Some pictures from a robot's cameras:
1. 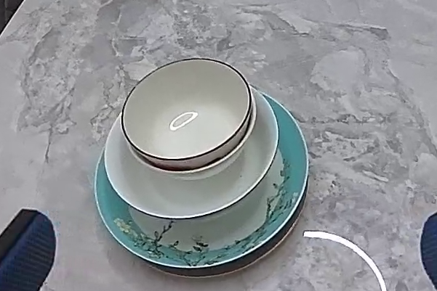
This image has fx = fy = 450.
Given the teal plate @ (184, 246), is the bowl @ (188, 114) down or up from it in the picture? up
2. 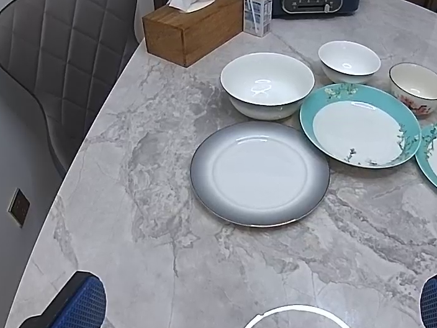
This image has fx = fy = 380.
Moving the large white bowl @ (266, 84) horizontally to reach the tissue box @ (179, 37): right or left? left
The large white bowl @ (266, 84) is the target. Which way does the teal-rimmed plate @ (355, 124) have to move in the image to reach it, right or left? left
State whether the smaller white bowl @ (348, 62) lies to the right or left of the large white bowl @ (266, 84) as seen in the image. right
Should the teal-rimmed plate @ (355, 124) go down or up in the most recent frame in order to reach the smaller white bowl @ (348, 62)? up
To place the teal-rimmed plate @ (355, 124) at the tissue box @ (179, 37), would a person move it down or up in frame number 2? up
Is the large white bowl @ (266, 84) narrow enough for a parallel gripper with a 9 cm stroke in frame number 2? no
